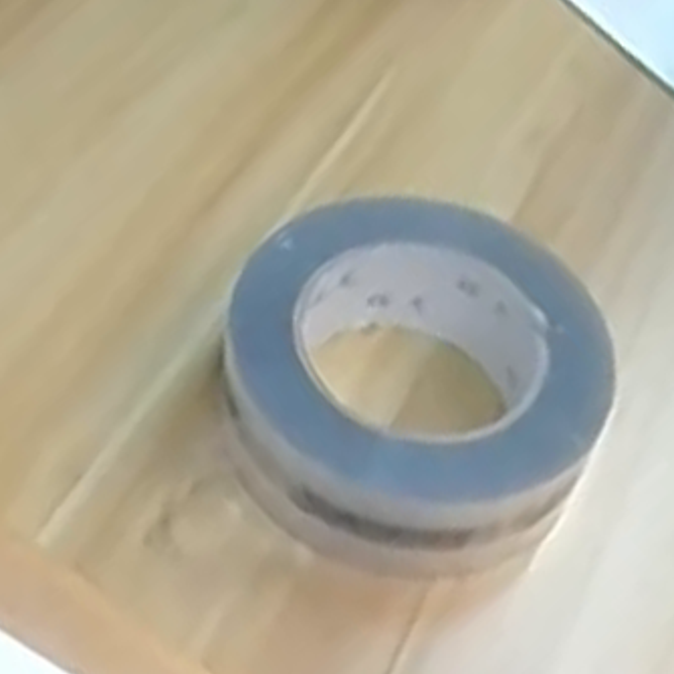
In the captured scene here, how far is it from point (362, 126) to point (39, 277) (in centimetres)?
15.5

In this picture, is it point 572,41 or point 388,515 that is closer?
point 388,515

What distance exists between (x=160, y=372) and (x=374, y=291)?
0.08m

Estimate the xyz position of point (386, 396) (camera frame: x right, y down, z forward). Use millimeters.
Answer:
(17, 20, 486)

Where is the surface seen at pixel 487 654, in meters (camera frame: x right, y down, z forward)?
(0.045, 0.095, 0.434)

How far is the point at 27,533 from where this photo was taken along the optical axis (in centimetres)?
43.2

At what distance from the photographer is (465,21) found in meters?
0.62

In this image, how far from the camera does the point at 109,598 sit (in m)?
0.42

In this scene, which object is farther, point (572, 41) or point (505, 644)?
point (572, 41)

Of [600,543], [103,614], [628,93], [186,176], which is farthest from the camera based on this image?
[628,93]

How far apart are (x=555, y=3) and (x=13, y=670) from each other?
1.299ft

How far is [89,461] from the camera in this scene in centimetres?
45.2

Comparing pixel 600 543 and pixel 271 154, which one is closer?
pixel 600 543

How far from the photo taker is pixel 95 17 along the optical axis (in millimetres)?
589

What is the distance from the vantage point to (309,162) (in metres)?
0.55

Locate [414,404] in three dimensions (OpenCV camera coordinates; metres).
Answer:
(0.026, 0.023, 0.485)

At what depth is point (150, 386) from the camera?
1.557 feet

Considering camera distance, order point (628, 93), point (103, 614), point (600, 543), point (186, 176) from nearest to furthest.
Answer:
point (103, 614) → point (600, 543) → point (186, 176) → point (628, 93)

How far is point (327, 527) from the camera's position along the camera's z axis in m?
0.45

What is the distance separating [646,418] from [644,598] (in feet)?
0.22

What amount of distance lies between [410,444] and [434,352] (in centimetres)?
7.3

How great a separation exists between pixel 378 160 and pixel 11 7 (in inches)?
7.00

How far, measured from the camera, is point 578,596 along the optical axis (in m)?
0.45
